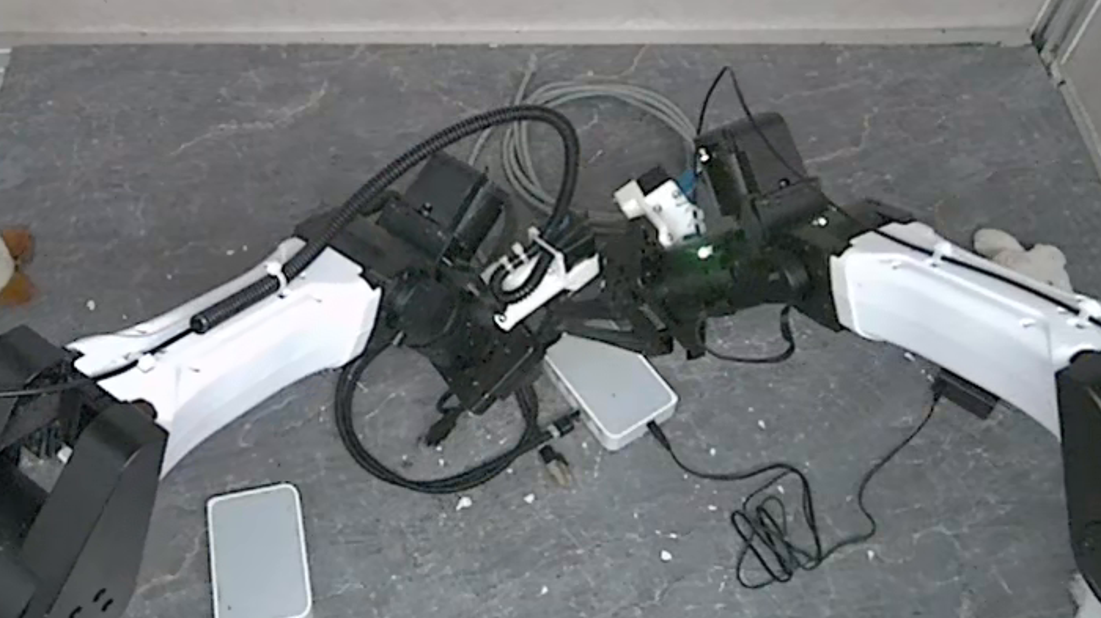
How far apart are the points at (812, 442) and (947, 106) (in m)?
0.426
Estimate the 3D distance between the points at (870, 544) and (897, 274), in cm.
35.0
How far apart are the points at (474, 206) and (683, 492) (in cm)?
34.2
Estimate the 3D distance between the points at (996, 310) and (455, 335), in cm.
33.4
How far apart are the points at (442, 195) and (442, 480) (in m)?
0.302
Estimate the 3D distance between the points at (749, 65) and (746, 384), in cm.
38.2
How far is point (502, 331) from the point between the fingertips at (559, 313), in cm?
10.2
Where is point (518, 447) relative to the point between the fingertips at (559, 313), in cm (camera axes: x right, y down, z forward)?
-2.9, 11.5, 4.3
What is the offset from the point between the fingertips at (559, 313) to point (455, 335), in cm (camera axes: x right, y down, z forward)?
-8.0, -0.4, -12.4
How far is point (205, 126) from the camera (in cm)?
116.3
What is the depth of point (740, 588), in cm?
86.5
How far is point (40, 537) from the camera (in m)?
0.471
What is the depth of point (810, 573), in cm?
87.5
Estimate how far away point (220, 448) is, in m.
0.939
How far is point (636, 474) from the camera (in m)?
0.925
